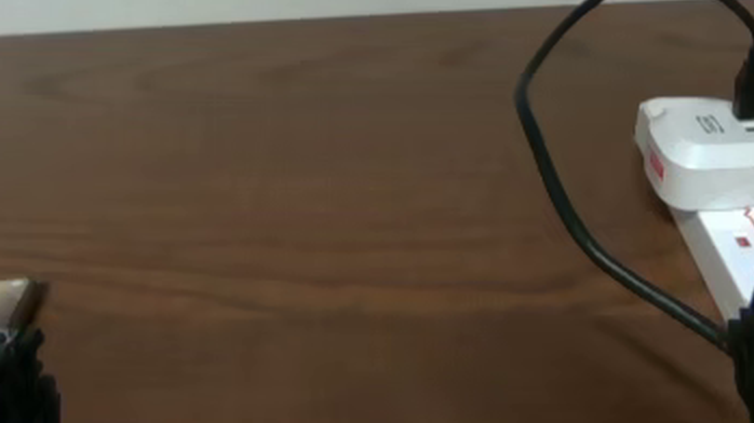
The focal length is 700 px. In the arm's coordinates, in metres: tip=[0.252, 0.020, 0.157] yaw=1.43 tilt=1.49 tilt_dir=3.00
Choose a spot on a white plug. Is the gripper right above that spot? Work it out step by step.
White plug: pixel (722, 162)
Going straight down, the gripper lands: below the image
Offset right in the image ≈ 0.154 m
Offset up in the image ≈ 0.199 m
Image right, in the arm's axes = (cos(yaw), sin(yaw)) = (cos(1.43), sin(1.43)) = (0.140, 0.990)
Image up, in the arm's axes = (-sin(yaw), cos(yaw)) = (-0.990, 0.140)
Move = offset right × image right + offset up × image up = 0.154 × (0.140, 0.990) + 0.199 × (-0.990, 0.140) = (-0.175, 0.180) m
Goal = tip + move = (0.252, 0.020) + (-0.175, 0.180) = (0.077, 0.200) m
Length of the move = √((-0.175)² + 0.180²) = 0.251 m
Lined up (within 0.02 m)? 0.251 ≥ 0.02, so no
